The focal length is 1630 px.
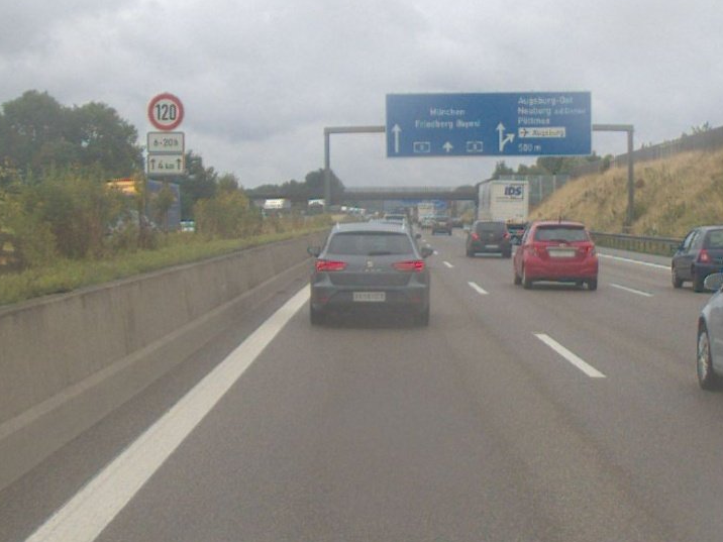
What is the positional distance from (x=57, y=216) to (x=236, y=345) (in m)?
3.78

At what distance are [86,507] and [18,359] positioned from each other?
4.98 ft

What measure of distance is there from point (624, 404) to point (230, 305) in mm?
9972

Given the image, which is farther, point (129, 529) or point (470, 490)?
point (470, 490)

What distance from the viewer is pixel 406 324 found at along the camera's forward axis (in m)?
21.6

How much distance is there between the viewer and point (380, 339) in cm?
2067

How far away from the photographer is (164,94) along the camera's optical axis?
111 feet

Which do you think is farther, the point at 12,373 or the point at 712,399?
the point at 712,399

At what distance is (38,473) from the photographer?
31.8 feet

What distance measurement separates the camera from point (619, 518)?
27.8 feet

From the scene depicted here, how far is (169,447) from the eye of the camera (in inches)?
433

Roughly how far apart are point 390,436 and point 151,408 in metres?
2.45

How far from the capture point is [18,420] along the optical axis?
9.76 meters

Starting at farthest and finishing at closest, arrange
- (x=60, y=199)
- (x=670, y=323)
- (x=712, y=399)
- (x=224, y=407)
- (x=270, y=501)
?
(x=670, y=323)
(x=60, y=199)
(x=712, y=399)
(x=224, y=407)
(x=270, y=501)

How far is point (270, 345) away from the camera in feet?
64.0

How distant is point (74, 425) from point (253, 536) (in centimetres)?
353

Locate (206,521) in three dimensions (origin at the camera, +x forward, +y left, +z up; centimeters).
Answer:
(831, 78, -120)

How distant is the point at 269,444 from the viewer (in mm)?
11155

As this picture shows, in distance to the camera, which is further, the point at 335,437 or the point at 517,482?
the point at 335,437

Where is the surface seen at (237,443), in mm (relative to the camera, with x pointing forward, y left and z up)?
(11068, 832, -1110)

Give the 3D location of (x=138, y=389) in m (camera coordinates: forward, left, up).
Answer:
(13.84, 1.87, -0.95)

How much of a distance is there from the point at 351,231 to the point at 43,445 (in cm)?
1209

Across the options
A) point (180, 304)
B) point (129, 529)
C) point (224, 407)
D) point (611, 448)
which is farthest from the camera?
point (180, 304)
